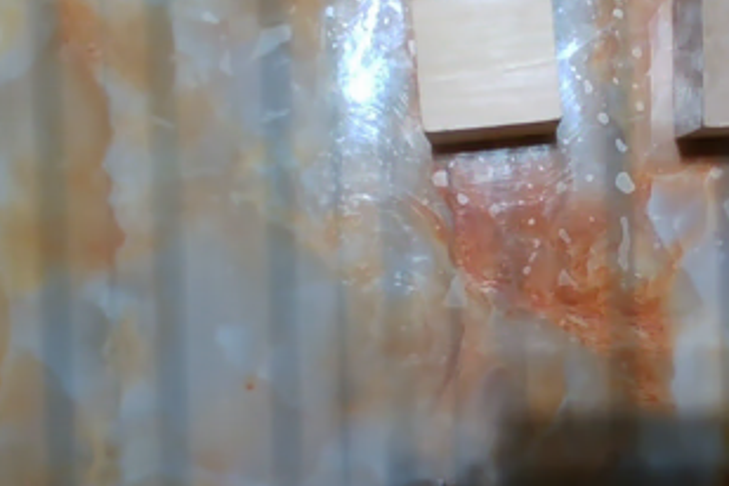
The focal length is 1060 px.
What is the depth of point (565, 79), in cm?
42.6
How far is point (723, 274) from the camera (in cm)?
42.8
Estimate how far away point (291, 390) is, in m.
0.429
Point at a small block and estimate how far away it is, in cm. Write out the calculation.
Pixel: (487, 48)
Edge pixels: (417, 73), (556, 61)
Size in pixels = √((556 − 417)² + (73 − 61)²) = 140 px
True size ≈ 4.9 cm
Distance from the camera = focal length × true size ÷ size in pixels = 1060 × 4.9 ÷ 140 = 37.1 cm
